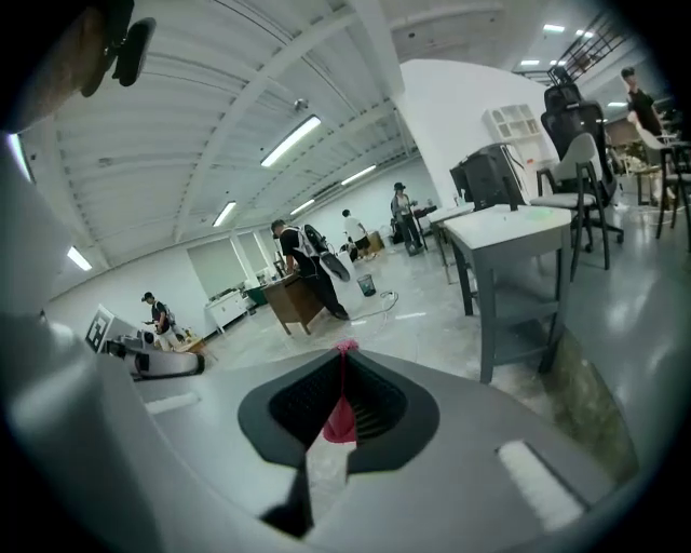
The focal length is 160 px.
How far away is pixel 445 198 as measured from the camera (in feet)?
6.38

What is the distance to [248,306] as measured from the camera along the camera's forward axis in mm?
4358

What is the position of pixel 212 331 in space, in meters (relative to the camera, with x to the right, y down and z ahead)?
(-3.507, 1.647, 3.472)

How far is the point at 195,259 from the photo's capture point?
3.58 m

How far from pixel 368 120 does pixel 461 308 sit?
3145 millimetres

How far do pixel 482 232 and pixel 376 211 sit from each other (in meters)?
4.37

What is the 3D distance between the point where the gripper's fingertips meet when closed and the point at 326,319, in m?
2.18

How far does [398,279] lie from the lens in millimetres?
2464

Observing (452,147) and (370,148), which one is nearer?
(452,147)

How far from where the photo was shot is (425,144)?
6.015 feet

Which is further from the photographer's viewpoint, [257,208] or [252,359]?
[257,208]

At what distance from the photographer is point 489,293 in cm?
46.5

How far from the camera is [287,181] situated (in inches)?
143.94

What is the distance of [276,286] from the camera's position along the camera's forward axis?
1836 mm

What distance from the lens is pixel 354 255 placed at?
507.3 cm

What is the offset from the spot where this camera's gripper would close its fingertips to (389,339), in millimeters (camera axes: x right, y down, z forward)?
(394, 558, 1211)

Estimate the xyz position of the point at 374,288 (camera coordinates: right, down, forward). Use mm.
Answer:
(434, 291, 2354)

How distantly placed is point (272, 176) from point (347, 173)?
7.065 ft

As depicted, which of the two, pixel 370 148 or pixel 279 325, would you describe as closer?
pixel 279 325

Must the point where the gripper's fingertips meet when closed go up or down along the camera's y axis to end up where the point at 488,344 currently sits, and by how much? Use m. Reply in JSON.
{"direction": "down", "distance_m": 0.266}

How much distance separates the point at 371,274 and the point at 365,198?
8.472 feet

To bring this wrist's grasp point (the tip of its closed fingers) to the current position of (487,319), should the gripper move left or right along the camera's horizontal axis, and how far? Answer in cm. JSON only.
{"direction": "right", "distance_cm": 56.0}

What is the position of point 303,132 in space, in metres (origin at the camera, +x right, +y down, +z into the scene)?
(-0.566, -1.912, 1.850)

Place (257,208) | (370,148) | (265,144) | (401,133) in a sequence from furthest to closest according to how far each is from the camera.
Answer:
1. (257,208)
2. (370,148)
3. (401,133)
4. (265,144)

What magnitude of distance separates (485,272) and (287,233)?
1.72m

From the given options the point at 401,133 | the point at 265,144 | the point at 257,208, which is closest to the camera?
the point at 265,144

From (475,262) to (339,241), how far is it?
4957 mm
